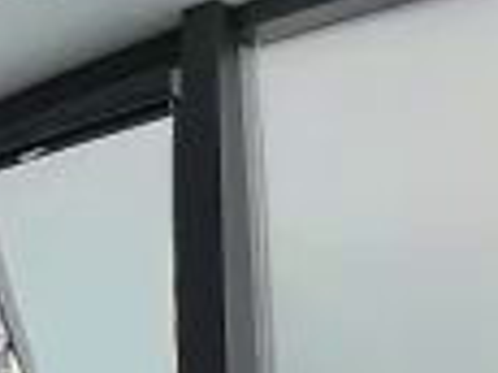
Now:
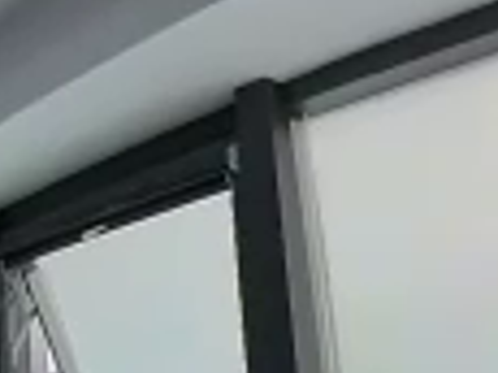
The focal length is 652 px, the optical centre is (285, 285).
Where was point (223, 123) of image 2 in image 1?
[168, 46]
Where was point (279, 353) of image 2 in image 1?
[208, 291]
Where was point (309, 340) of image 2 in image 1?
[241, 280]
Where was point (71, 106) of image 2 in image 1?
[10, 18]
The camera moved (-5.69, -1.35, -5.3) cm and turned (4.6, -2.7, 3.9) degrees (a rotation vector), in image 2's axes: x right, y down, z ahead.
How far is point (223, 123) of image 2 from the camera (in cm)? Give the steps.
In image 1: (168, 46)
Lens distortion: too large to triangulate
Depth ≈ 119.3 cm
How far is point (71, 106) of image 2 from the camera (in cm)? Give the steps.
In image 1: (10, 18)
Lens distortion: too large to triangulate
Depth ≈ 110.9 cm
